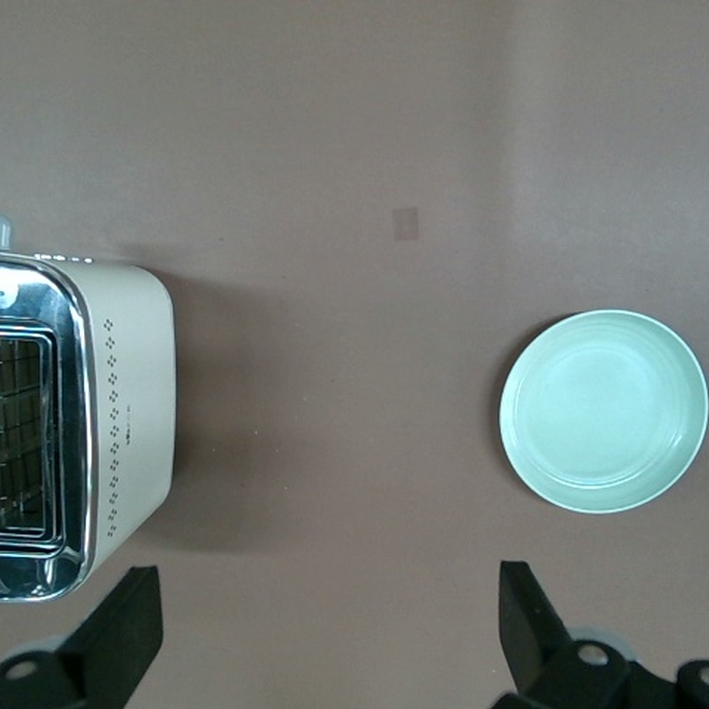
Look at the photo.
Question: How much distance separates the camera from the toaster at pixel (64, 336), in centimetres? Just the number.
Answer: 37.9

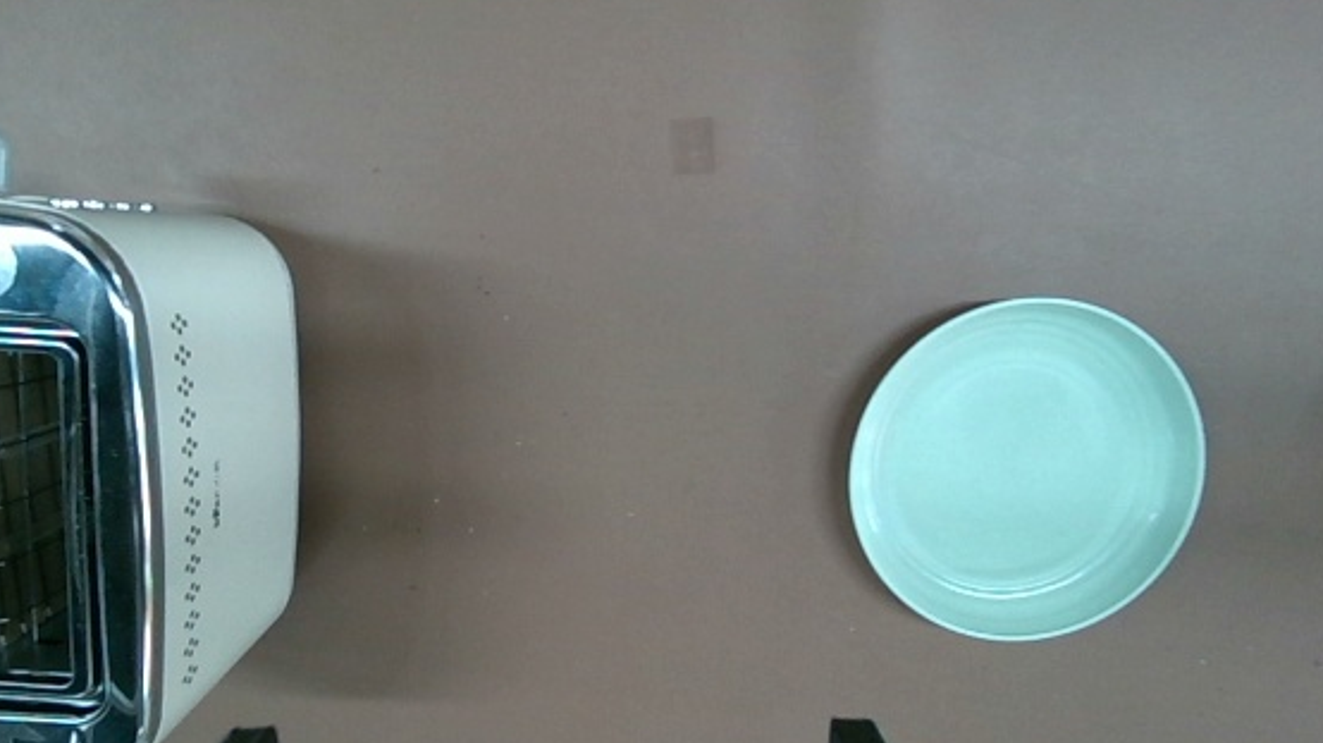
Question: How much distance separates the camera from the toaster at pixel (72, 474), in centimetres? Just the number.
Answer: 36.4

